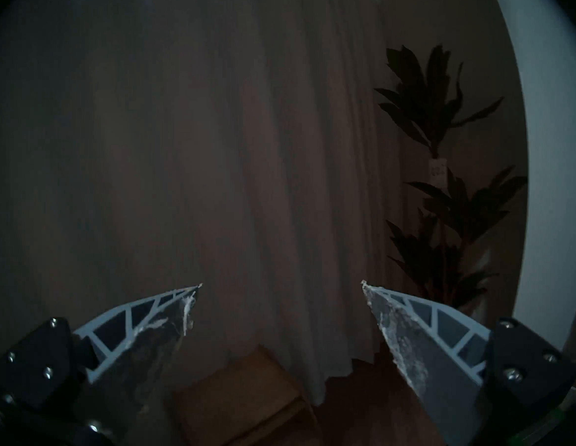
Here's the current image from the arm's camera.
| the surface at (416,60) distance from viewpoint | 0.807 meters |
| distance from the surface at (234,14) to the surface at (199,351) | 1.176 meters |
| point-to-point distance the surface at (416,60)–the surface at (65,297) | 1.377 meters |
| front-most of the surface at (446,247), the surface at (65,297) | The surface at (65,297) |
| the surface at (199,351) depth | 0.822 meters |
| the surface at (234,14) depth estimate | 0.697 meters |
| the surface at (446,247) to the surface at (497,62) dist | 0.895 meters |
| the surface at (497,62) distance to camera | 0.835 meters |
